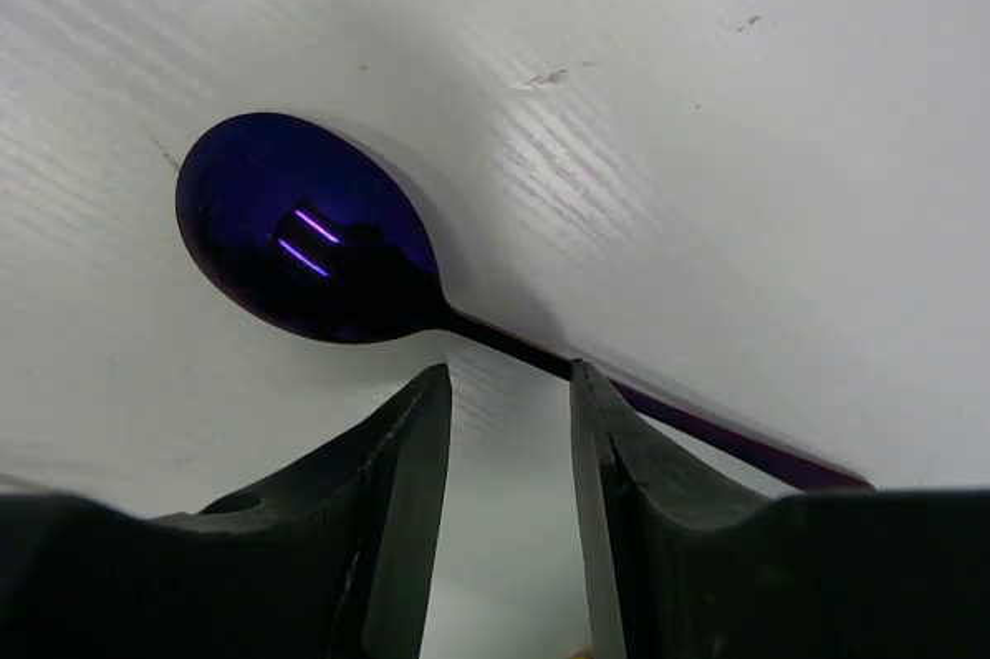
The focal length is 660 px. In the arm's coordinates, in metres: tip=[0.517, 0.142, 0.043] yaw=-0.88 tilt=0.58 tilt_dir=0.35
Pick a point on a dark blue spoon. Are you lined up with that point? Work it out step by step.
Dark blue spoon: pixel (317, 229)
Where the gripper would land: (503, 359)
Gap right in the picture ≈ -0.038 m
Gap up in the picture ≈ 0.038 m
Picture right, in the arm's axes = (cos(yaw), sin(yaw)) = (cos(-0.88), sin(-0.88)) = (0.637, -0.771)
Picture up, in the arm's axes = (-sin(yaw), cos(yaw)) = (0.771, 0.637)
Move = gap right × picture right + gap up × picture up = -0.038 × (0.637, -0.771) + 0.038 × (0.771, 0.637) = (0.005, 0.054) m
Target = tip + move = (0.517, 0.142) + (0.005, 0.054) = (0.522, 0.196) m
Length of the move = √(0.005² + 0.054²) = 0.054 m
Lined up (within 0.02 m)? 0.054 ≥ 0.02, so no
